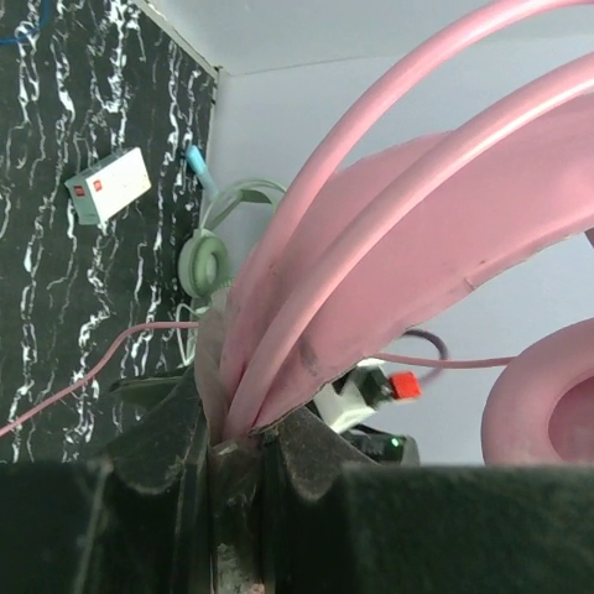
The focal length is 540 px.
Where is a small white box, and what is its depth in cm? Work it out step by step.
Pixel: (107, 186)
Edges: (96, 164), (123, 208)
Apparent span = √((123 − 96)² + (208 − 164)²) = 52 px
Physical span ≈ 6.1 cm
Distance from the camera = focal length × physical span ÷ apparent span = 540 × 6.1 ÷ 52 = 63.3 cm
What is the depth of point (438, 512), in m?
0.032
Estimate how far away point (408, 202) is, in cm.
8.9
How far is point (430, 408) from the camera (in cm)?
77.2
